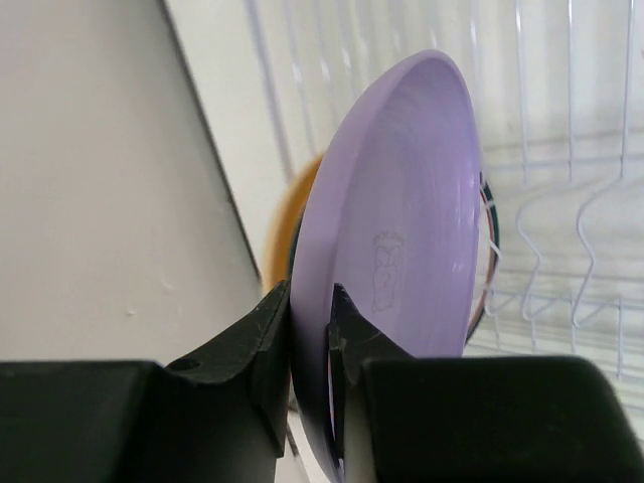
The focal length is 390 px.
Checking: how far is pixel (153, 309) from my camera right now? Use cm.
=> 53.4 cm
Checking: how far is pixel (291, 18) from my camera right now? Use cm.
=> 39.4 cm
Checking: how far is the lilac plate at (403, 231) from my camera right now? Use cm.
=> 20.0 cm
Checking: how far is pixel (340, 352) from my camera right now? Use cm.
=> 8.0 cm
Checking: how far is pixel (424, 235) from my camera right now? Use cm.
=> 21.6 cm
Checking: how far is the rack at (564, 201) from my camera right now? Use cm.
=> 30.4 cm
